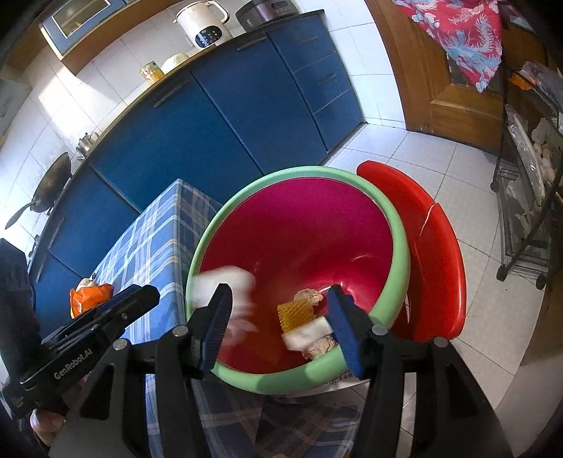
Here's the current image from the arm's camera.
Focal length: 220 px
### Tell me how far into the scene pixel (227, 143) sits, measured from the camera.
(A) 51.6cm (B) 75.9cm
(B)

### is pixel (324, 143) more distant from the lens than pixel (230, 88)
(A) Yes (B) No
(A)

### Is pixel (301, 155) less than 200cm from the camera?
(A) Yes (B) No
(A)

